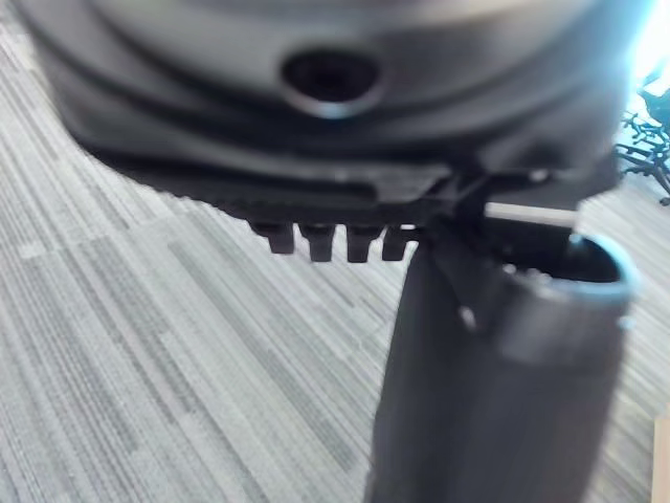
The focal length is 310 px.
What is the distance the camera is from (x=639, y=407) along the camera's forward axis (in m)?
0.76

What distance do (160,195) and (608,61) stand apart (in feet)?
2.57

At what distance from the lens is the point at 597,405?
51 millimetres

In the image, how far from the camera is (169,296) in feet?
1.78

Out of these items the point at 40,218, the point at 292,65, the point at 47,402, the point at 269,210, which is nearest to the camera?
the point at 292,65

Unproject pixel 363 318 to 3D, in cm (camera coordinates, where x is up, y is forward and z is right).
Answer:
(-10.0, 65.7, 3.3)

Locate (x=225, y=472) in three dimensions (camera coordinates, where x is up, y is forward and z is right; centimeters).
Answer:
(-27.1, 42.0, -16.6)

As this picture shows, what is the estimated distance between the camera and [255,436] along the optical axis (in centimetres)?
45.8

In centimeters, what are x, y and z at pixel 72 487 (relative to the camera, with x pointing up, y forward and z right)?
(-25.5, 35.9, -32.6)

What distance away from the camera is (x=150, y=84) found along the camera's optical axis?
0.04 metres

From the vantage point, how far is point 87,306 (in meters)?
0.49

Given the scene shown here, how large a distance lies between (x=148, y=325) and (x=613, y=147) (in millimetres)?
592

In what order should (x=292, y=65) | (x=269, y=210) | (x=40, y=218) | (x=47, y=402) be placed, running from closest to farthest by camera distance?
(x=292, y=65) → (x=269, y=210) → (x=47, y=402) → (x=40, y=218)

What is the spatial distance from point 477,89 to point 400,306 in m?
0.05

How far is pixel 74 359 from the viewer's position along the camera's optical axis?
0.44m

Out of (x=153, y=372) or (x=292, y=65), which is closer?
(x=292, y=65)

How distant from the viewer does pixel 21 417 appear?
1.243 ft

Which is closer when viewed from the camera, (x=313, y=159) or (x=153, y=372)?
(x=313, y=159)

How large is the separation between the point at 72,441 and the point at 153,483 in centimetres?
11.5

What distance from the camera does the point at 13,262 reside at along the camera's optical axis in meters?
0.48

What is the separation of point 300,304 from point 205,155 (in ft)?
1.94

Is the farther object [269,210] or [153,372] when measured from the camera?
[153,372]

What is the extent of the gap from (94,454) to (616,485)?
0.90m
